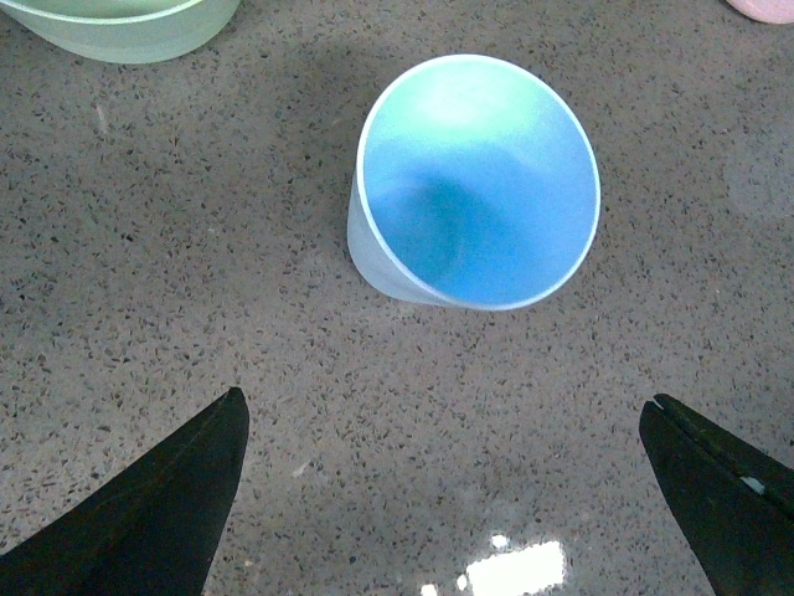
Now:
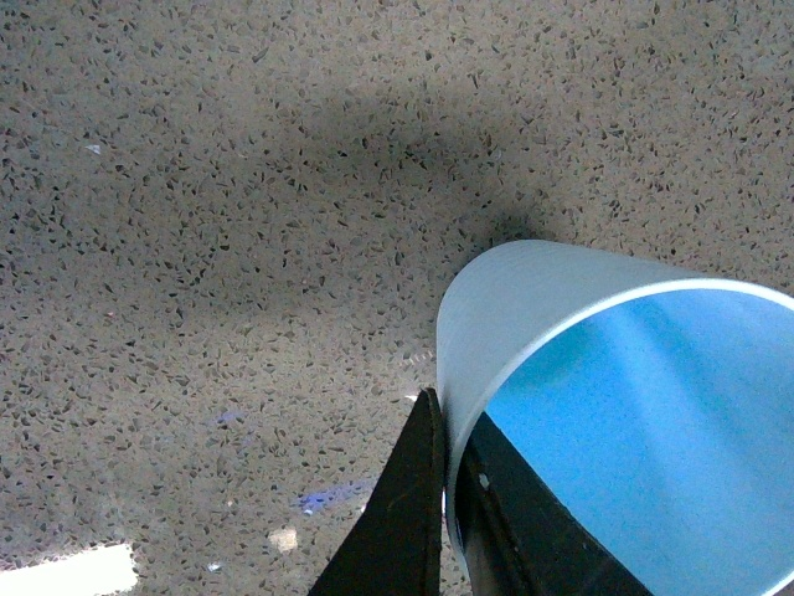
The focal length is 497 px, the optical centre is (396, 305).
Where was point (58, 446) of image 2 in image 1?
[378, 464]
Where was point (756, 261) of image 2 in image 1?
out of view
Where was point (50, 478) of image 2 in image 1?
[370, 490]
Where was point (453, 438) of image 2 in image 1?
on the gripper
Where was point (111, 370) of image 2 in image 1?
[417, 407]
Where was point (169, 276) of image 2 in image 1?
[459, 341]
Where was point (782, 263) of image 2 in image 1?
out of view
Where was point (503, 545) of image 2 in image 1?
on the gripper
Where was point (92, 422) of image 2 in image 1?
[402, 446]
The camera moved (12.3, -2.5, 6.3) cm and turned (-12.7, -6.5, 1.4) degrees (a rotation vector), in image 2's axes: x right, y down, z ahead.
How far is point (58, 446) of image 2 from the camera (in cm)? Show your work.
Same point in image 1: (378, 464)
Lens distortion: small
Without the rotation = (378, 464) rotated by (12.7, 6.5, -1.4) degrees = (437, 349)
Parallax in x = 437 - 58 = 379 px
Pixels from centre = 437 - 396 = 41 px
Depth = (focal length * move right - pixels from centre * move ahead) / parallax = (497 * 12.3 - 41 * 6.3) / 379 = (6113.1 - 258.3) / 379 = 5854.8 / 379 = 15.4 cm
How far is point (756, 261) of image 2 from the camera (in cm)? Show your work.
Same point in image 1: out of view, so can't triangulate
Depth: about 18.0 cm
